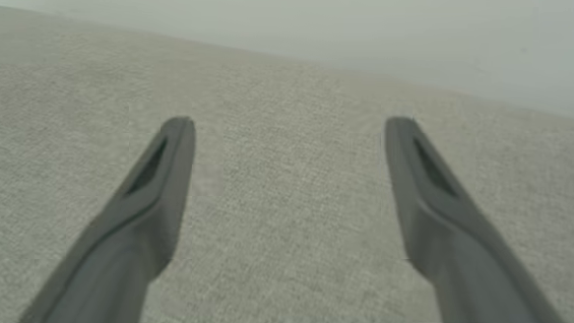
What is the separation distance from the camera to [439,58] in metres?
0.509

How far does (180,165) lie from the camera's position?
0.318 ft

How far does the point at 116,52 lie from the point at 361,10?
0.272 meters

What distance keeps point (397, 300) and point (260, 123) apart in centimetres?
13.5

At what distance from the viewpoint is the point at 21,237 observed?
204 millimetres

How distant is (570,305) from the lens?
0.180 m

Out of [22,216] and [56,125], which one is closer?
[22,216]

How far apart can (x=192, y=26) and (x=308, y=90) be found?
0.361 m

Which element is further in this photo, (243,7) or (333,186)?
(243,7)

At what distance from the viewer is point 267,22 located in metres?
0.574

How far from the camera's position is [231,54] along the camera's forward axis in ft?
1.250

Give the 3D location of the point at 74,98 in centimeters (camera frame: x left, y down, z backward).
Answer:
(13.5, -4.0, -30.0)

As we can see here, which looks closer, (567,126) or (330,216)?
(330,216)

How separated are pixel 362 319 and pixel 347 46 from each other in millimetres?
419

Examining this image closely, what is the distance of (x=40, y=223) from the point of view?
211 mm

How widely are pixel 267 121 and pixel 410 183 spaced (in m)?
0.199

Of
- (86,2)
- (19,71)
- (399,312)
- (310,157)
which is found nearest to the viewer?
(399,312)

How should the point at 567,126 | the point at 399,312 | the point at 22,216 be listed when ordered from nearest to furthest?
the point at 399,312 < the point at 22,216 < the point at 567,126

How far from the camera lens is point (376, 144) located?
0.265m

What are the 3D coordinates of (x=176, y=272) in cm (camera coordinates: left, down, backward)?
(4.3, 4.2, -19.1)

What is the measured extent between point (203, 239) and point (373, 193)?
81mm

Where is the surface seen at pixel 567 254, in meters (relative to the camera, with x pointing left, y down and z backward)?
(-0.115, 0.038, -0.200)

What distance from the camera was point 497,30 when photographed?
0.467m
